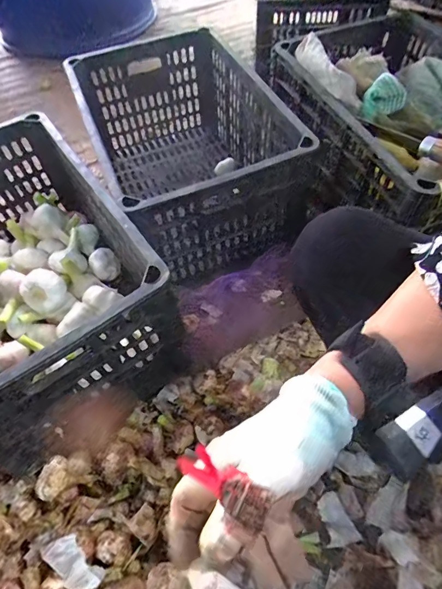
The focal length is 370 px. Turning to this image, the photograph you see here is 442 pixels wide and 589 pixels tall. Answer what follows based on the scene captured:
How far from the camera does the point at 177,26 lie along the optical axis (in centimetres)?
145.2

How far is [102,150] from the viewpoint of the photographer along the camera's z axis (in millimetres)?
547

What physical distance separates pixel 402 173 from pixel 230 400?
429 mm

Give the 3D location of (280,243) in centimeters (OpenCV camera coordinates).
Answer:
(11.0, -9.4, 68.9)

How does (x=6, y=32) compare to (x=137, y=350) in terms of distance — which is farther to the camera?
(x=6, y=32)

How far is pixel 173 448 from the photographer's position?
59.9 cm

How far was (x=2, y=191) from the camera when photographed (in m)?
0.685

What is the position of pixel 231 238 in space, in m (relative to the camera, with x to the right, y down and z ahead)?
(0.018, -0.097, 0.650)

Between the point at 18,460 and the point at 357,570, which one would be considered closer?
the point at 18,460

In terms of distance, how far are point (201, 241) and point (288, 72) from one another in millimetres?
391

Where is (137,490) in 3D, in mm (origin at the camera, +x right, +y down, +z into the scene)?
(-129, 302, 576)

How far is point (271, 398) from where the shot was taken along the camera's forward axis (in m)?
0.679

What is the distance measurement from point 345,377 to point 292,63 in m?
0.657

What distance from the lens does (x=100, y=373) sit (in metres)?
0.482

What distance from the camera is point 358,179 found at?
2.123ft

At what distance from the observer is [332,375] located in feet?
0.830

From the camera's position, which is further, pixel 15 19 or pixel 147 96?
pixel 15 19

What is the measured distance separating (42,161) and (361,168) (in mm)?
566

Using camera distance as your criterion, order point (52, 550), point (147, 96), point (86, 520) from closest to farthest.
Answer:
point (52, 550) < point (86, 520) < point (147, 96)

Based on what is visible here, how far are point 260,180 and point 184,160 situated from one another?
0.404 metres

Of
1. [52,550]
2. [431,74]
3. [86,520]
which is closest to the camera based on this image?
[52,550]

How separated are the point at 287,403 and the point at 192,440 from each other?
40.9 centimetres

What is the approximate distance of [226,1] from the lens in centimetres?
147.0
